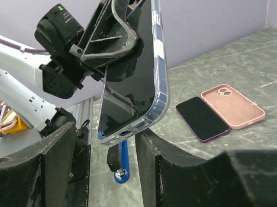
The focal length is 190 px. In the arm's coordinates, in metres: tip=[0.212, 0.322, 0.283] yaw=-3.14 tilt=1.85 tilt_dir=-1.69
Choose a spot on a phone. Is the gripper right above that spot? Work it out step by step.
Phone: at (134, 81)
Spot straight below the gripper: (105, 125)
Gap right in the picture ≈ 0.034 m
Gap up in the picture ≈ 0.010 m
Picture right, in the arm's axes = (cos(yaw), sin(yaw)) = (cos(-3.14), sin(-3.14)) = (-1.000, -0.002)
Picture up, in the arm's axes = (-sin(yaw), cos(yaw)) = (0.002, -1.000)
Move = gap right × picture right + gap up × picture up = 0.034 × (-1.000, -0.002) + 0.010 × (0.002, -1.000) = (-0.034, -0.010) m
Goal = tip + move = (0.212, 0.322) + (-0.034, -0.010) = (0.178, 0.312) m
Length of the move = √((-0.034)² + (-0.010)²) = 0.035 m
Lined up (within 0.02 m)? 0.035 ≥ 0.02, so no
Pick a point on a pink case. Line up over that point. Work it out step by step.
Pink case: at (234, 105)
Spot straight below the gripper: (105, 125)
Gap right in the picture ≈ 0.212 m
Gap up in the picture ≈ 0.263 m
Picture right, in the arm's axes = (cos(yaw), sin(yaw)) = (cos(-3.14), sin(-3.14)) = (-1.000, -0.002)
Picture up, in the arm's axes = (-sin(yaw), cos(yaw)) = (0.002, -1.000)
Move = gap right × picture right + gap up × picture up = 0.212 × (-1.000, -0.002) + 0.263 × (0.002, -1.000) = (-0.211, -0.263) m
Goal = tip + move = (0.212, 0.322) + (-0.211, -0.263) = (0.001, 0.059) m
Length of the move = √((-0.211)² + (-0.263)²) = 0.337 m
Lined up to begin with (within 0.02 m)? 0.337 ≥ 0.02, so no
